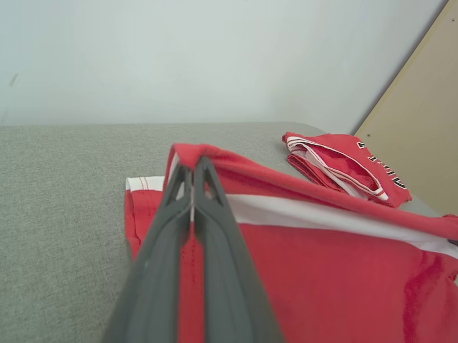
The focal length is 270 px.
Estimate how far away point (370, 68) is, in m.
0.87
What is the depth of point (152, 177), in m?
0.26
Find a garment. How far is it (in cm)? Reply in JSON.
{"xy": [333, 159], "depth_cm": 40.4}
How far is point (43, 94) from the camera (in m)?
0.41
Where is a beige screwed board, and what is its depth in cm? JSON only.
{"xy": [453, 124], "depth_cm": 86.2}
